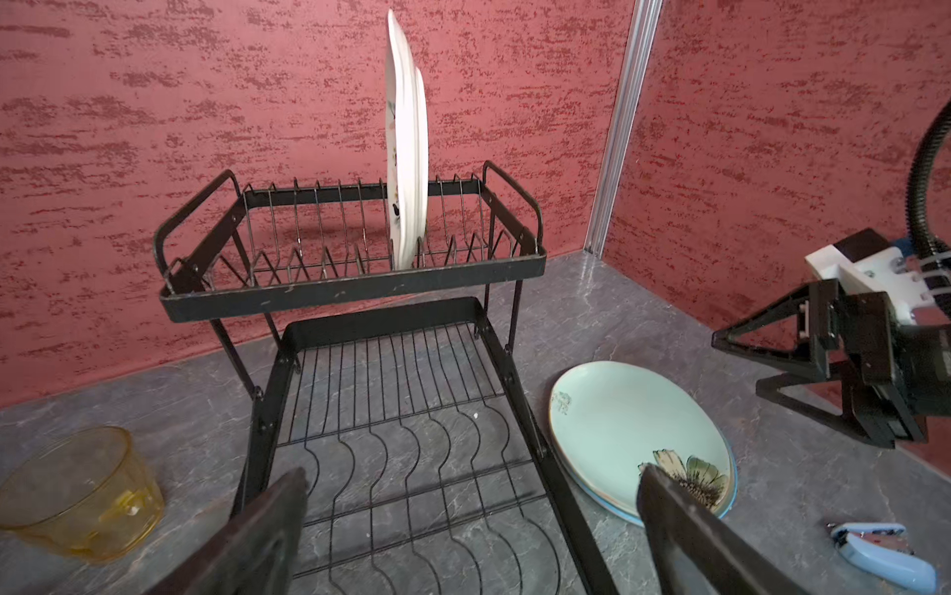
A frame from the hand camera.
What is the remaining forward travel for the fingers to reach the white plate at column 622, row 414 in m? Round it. 0.26 meters
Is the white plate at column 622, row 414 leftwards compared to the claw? No
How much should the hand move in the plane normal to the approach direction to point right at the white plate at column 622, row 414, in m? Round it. Right by 0.20 meters / down by 0.24 meters
